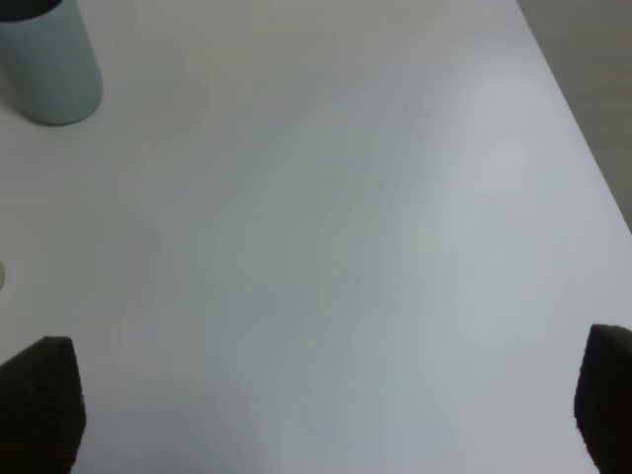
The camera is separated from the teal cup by 0.44 meters.
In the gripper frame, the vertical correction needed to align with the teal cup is 0.02 meters up.
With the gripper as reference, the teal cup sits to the left.
